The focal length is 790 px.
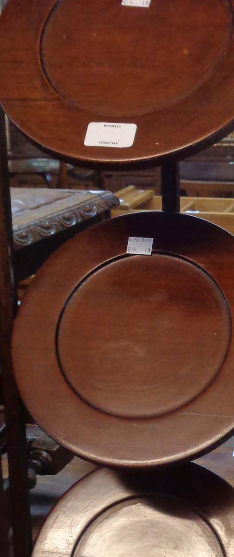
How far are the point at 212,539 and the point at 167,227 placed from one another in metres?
0.42

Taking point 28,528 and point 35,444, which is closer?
point 28,528

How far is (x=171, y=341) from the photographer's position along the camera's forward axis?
959mm

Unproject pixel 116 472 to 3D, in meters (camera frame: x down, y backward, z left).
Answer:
(0.28, -1.15, 0.00)

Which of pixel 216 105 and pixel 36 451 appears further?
pixel 36 451

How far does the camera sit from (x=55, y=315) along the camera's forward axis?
3.32 feet

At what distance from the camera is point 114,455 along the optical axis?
33.7 inches

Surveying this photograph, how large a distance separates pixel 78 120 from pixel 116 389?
1.03 feet

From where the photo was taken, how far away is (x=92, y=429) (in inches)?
35.2

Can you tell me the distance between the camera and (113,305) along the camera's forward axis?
101 cm

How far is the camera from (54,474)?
5.58 feet

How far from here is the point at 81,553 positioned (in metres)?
1.09

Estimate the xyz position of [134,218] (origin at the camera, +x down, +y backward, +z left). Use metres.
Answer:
(-0.08, -1.06, -0.02)

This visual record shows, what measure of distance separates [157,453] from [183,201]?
203cm

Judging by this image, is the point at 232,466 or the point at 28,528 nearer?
the point at 28,528

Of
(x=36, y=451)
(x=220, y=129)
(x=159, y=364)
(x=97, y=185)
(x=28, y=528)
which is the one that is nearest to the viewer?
(x=220, y=129)

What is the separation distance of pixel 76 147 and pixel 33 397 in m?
0.30

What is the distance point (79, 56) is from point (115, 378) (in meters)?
0.38

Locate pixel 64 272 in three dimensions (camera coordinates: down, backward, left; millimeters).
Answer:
(-8, -1042, 68)

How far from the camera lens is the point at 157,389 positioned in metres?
0.92

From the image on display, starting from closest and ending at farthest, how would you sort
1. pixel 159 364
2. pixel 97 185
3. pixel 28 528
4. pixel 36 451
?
pixel 159 364, pixel 28 528, pixel 36 451, pixel 97 185

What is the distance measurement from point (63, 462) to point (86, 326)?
28.4 inches

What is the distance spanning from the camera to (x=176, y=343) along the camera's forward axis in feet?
3.14
